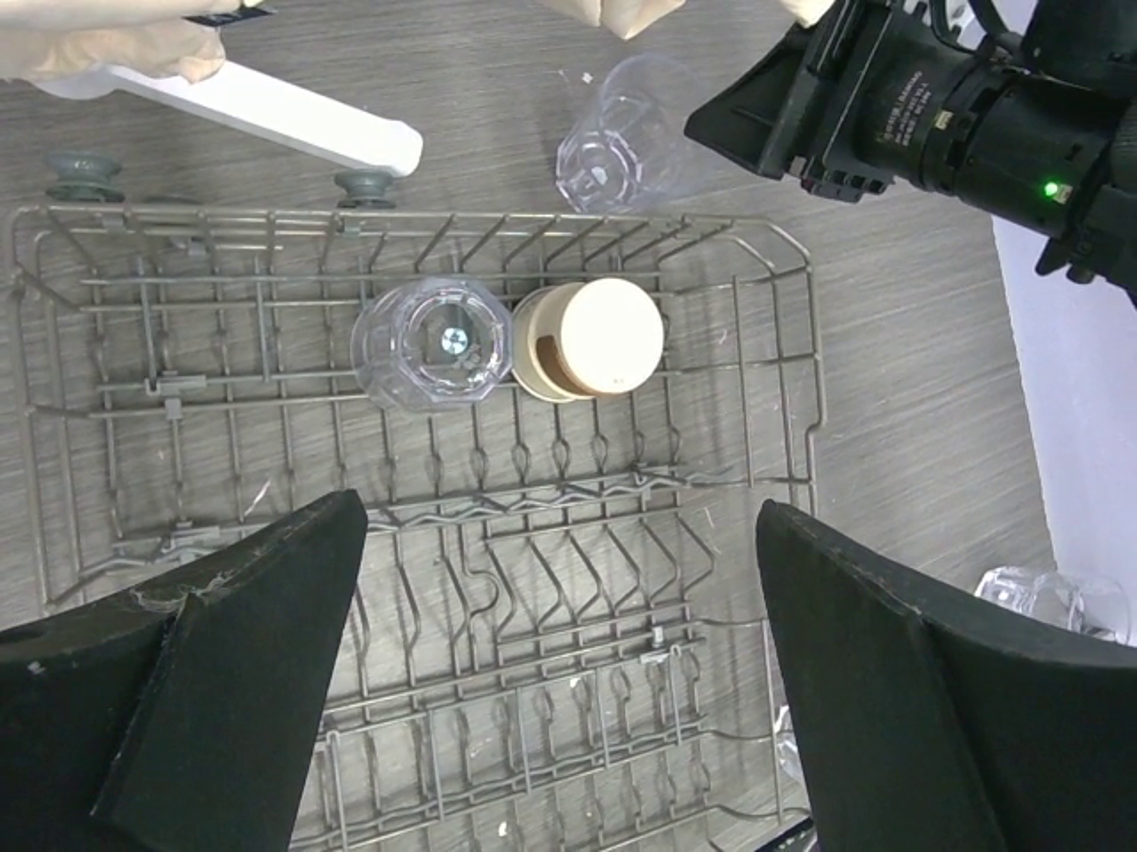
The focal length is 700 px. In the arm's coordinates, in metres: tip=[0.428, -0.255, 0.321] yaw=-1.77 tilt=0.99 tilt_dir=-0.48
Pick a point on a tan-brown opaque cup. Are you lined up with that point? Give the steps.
Tan-brown opaque cup: at (590, 336)
Spot straight below the gripper: (372, 479)
Error right in the image ≈ 0.102 m
Error up in the image ≈ 0.081 m
Image right, in the arm's axes = (cos(yaw), sin(yaw)) = (cos(-1.77), sin(-1.77)) = (-0.198, -0.980)
Image up, in the arm's axes = (-sin(yaw), cos(yaw)) = (0.980, -0.198)
Move = error right * image right + error up * image up = 0.102 * (-0.198, -0.980) + 0.081 * (0.980, -0.198) = (0.059, -0.116) m
Target = tip + move = (0.428, -0.255) + (0.059, -0.116) = (0.487, -0.371) m
Length of the move = sqrt(0.059^2 + (-0.116)^2) = 0.130 m
Lined up (within 0.02 m)? 0.130 >= 0.02, so no
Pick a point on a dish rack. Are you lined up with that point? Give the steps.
Dish rack: at (555, 682)
Spot straight below the gripper: (372, 479)
Error right in the image ≈ 0.124 m
Error up in the image ≈ -0.139 m
Image right, in the arm's axes = (cos(yaw), sin(yaw)) = (cos(-1.77), sin(-1.77)) = (-0.198, -0.980)
Image up, in the arm's axes = (-sin(yaw), cos(yaw)) = (0.980, -0.198)
Move = error right * image right + error up * image up = 0.124 * (-0.198, -0.980) + (-0.139) * (0.980, -0.198) = (-0.161, -0.094) m
Target = tip + move = (0.428, -0.255) + (-0.161, -0.094) = (0.267, -0.349) m
Length of the move = sqrt((-0.161)^2 + (-0.094)^2) = 0.186 m
Lined up (within 0.02 m)? 0.186 >= 0.02, so no
